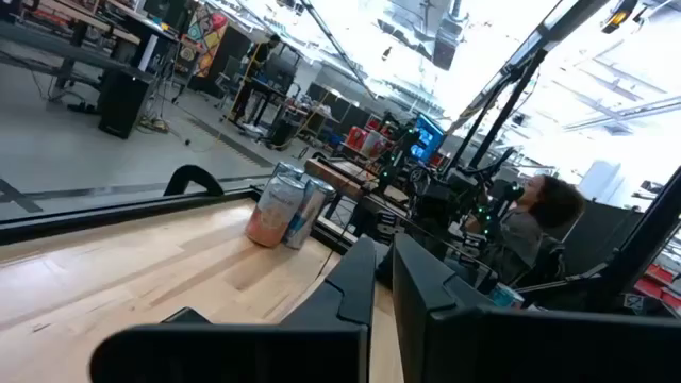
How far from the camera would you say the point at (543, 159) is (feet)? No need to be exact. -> Approx. 16 feet
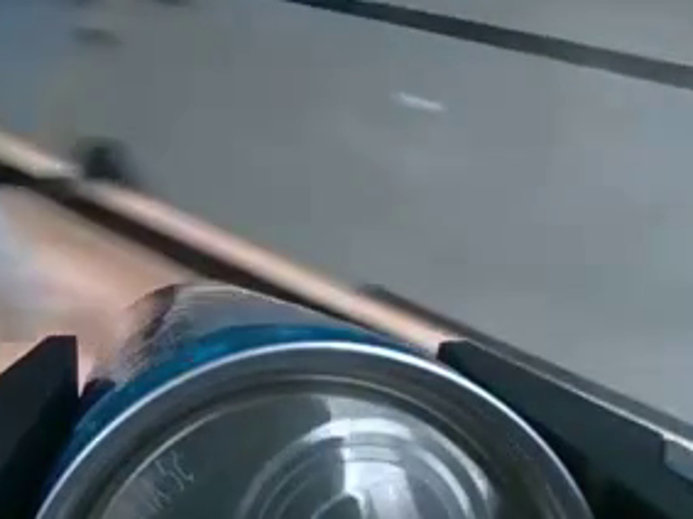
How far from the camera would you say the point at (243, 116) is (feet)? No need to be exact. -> Approx. 7 feet
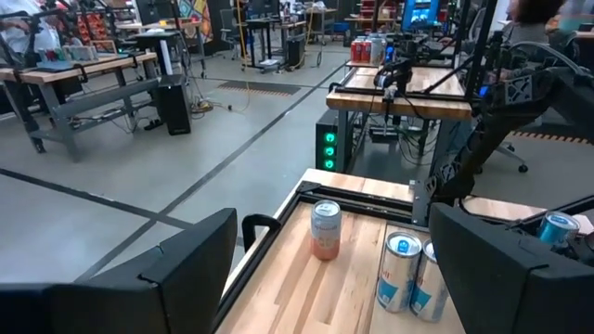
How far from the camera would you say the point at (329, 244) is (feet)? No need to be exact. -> Approx. 2 feet
